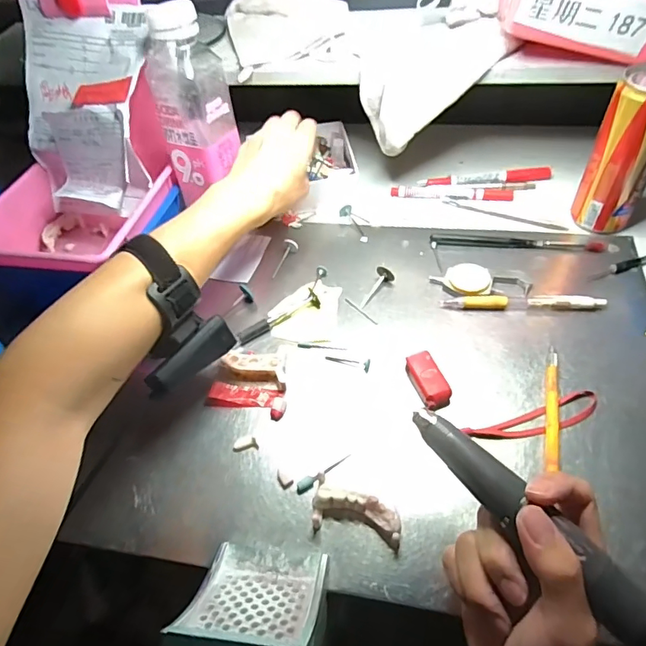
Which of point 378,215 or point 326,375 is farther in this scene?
point 378,215

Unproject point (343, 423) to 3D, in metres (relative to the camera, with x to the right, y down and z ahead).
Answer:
(0.016, 0.080, 0.372)

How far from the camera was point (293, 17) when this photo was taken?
51.8cm

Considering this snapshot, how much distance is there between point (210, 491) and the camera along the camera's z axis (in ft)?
1.141

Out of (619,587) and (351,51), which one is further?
(351,51)

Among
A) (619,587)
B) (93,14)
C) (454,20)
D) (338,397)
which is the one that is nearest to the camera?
(619,587)

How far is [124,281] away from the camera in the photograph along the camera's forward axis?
0.302 m

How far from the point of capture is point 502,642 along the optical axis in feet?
0.804

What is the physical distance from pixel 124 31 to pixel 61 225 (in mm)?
200

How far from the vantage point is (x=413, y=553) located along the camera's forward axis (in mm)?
308

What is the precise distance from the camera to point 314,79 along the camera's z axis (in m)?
0.481

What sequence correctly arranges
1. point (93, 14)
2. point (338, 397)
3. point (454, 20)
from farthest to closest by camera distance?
point (454, 20)
point (93, 14)
point (338, 397)

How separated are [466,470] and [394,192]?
1.218 feet

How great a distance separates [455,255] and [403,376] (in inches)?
6.24

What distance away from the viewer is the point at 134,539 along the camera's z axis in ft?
1.081

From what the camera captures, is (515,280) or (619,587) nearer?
(619,587)

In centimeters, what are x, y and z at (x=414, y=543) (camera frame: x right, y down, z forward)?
(6.1, 14.7, 31.1)

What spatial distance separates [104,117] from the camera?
16.73 inches

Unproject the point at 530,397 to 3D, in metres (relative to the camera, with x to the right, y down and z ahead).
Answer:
(0.162, 0.058, 0.366)

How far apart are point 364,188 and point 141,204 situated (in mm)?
252

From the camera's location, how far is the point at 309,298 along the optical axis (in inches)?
17.66

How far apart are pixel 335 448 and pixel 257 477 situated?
0.063 meters

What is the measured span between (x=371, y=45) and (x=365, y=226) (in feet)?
0.579
